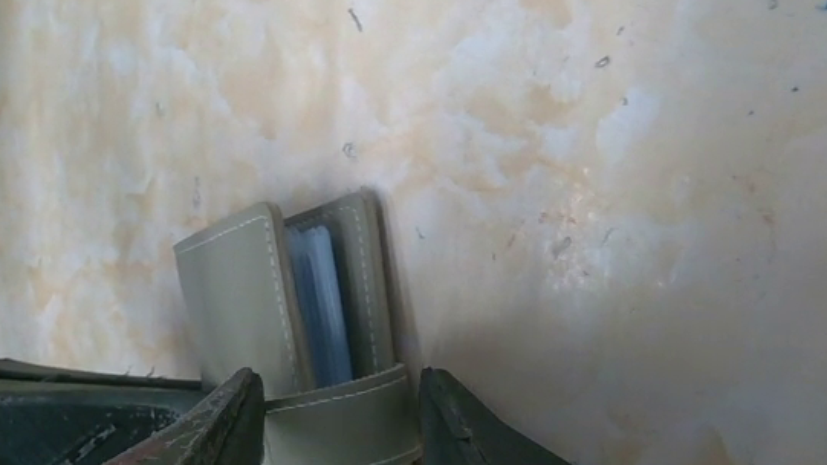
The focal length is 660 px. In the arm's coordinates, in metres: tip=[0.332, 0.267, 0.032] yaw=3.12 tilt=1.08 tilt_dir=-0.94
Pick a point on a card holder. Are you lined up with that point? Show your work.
Card holder: at (341, 432)
Going straight down, the gripper lands at: (345, 381)
Gap right in the image ≈ 0.004 m
Gap up in the image ≈ -0.010 m
Image right, in the arm's axes = (cos(yaw), sin(yaw)) = (cos(3.12), sin(3.12)) = (-1.000, 0.022)
Image up, in the arm's axes = (-sin(yaw), cos(yaw)) = (-0.022, -1.000)
Move = gap right × image right + gap up × image up = 0.004 × (-1.000, 0.022) + (-0.010) × (-0.022, -1.000) = (-0.004, 0.010) m
Target = tip + move = (0.332, 0.267) + (-0.004, 0.010) = (0.328, 0.277) m
Length of the move = √((-0.004)² + 0.010²) = 0.011 m
Lined up (within 0.02 m)? 0.011 < 0.02, so yes
